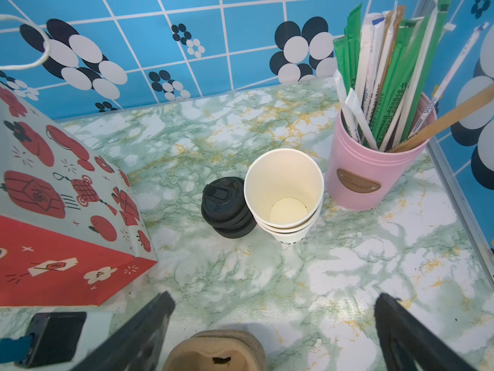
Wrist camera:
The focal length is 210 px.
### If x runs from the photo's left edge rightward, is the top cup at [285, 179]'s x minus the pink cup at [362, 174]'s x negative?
yes

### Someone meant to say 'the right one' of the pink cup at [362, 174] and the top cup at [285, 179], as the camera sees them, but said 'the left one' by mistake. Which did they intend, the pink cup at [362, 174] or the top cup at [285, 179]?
the pink cup

